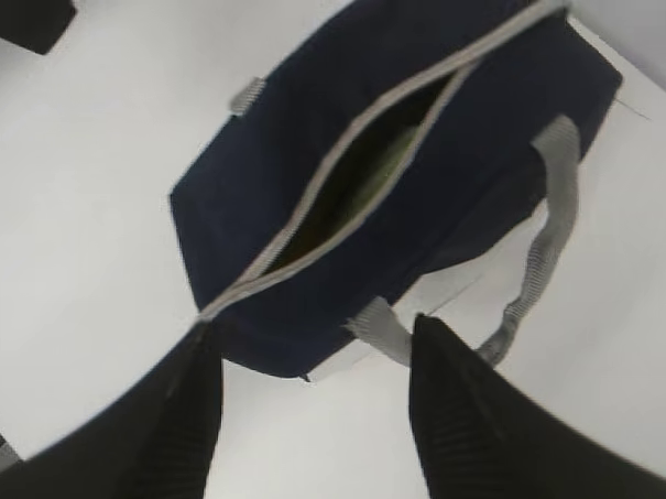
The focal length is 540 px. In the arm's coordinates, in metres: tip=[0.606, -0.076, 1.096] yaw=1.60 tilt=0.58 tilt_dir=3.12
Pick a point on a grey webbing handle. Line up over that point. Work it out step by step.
Grey webbing handle: at (377, 325)
Where the gripper would land: (300, 343)
Gap right in the image ≈ 0.033 m
Gap up in the image ≈ 0.007 m
Image right, in the arm's axes = (cos(yaw), sin(yaw)) = (cos(1.60), sin(1.60)) = (-0.029, 1.000)
Image up, in the arm's axes = (-sin(yaw), cos(yaw)) = (-1.000, -0.029)
Move = gap right · image right + gap up · image up = 0.033 · (-0.029, 1.000) + 0.007 · (-1.000, -0.029) = (-0.008, 0.033) m
Target = tip + move = (0.606, -0.076) + (-0.008, 0.033) = (0.598, -0.043) m
Distance to move = √((-0.008)² + 0.033²) = 0.034 m
Lined up before the move (within 0.02 m)? 0.034 ≥ 0.02, so no
